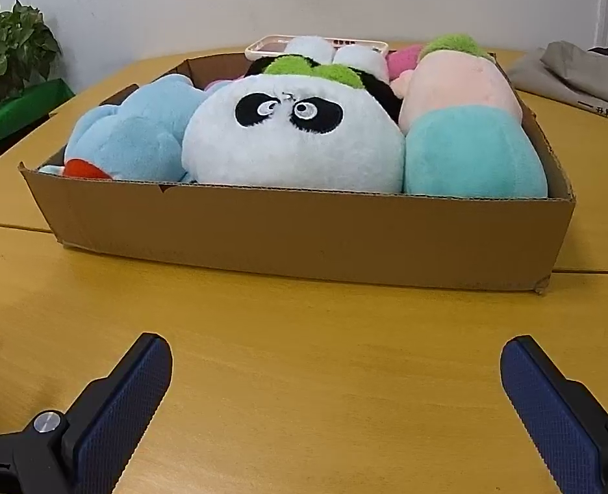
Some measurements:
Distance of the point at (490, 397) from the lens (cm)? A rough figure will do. 20 centimeters.
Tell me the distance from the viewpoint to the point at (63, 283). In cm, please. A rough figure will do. It's 32 centimeters away.
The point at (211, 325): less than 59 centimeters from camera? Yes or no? yes
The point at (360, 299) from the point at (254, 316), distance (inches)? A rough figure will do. Estimated: 3 inches.
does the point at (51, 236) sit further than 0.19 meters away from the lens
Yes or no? yes
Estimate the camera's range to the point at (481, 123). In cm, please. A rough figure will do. Roughly 23 centimeters from the viewpoint.
